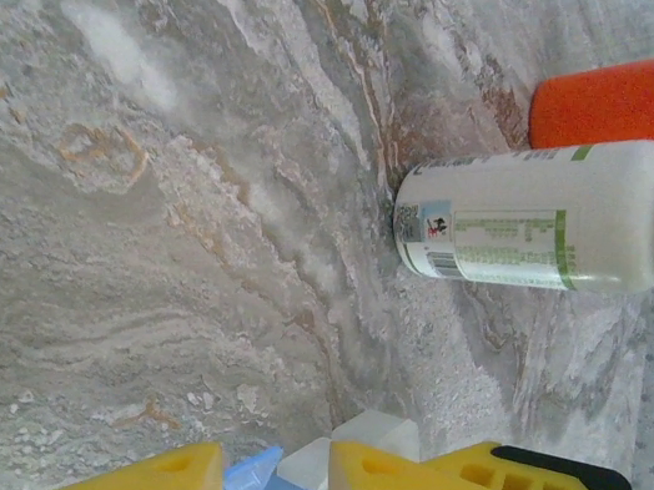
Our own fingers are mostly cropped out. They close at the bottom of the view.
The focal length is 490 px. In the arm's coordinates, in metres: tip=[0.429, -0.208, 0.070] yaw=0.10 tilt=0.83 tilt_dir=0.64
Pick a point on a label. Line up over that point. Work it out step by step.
Label: pixel (502, 247)
Where the gripper would land: (140, 406)
Offset right in the picture ≈ 0.114 m
Offset up in the picture ≈ 0.044 m
Picture right, in the arm's axes = (cos(yaw), sin(yaw)) = (cos(0.10), sin(0.10)) = (0.995, 0.100)
Picture up, in the arm's axes = (-sin(yaw), cos(yaw)) = (-0.100, 0.995)
Move = offset right * picture right + offset up * picture up = 0.114 * (0.995, 0.100) + 0.044 * (-0.100, 0.995) = (0.109, 0.055) m
Target = tip + move = (0.429, -0.208) + (0.109, 0.055) = (0.538, -0.153) m
Distance to move = sqrt(0.109^2 + 0.055^2) = 0.122 m
Lined up already (within 0.02 m)? 0.122 >= 0.02, so no
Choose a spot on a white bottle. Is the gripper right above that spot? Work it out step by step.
White bottle: pixel (568, 216)
Where the gripper would land: (140, 406)
Offset right in the picture ≈ 0.111 m
Offset up in the picture ≈ 0.053 m
Picture right, in the arm's axes = (cos(yaw), sin(yaw)) = (cos(0.10), sin(0.10)) = (0.995, 0.100)
Picture up, in the arm's axes = (-sin(yaw), cos(yaw)) = (-0.100, 0.995)
Move = offset right * picture right + offset up * picture up = 0.111 * (0.995, 0.100) + 0.053 * (-0.100, 0.995) = (0.105, 0.064) m
Target = tip + move = (0.429, -0.208) + (0.105, 0.064) = (0.534, -0.144) m
Distance to move = sqrt(0.105^2 + 0.064^2) = 0.123 m
Lined up (within 0.02 m)? 0.123 >= 0.02, so no
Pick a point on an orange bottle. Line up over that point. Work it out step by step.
Orange bottle: pixel (604, 104)
Where the gripper would land: (140, 406)
Offset right in the picture ≈ 0.250 m
Offset up in the picture ≈ 0.123 m
Picture right, in the arm's axes = (cos(yaw), sin(yaw)) = (cos(0.10), sin(0.10)) = (0.995, 0.100)
Picture up, in the arm's axes = (-sin(yaw), cos(yaw)) = (-0.100, 0.995)
Move = offset right * picture right + offset up * picture up = 0.250 * (0.995, 0.100) + 0.123 * (-0.100, 0.995) = (0.236, 0.147) m
Target = tip + move = (0.429, -0.208) + (0.236, 0.147) = (0.665, -0.061) m
Distance to move = sqrt(0.236^2 + 0.147^2) = 0.278 m
Lined up already (within 0.02 m)? 0.278 >= 0.02, so no
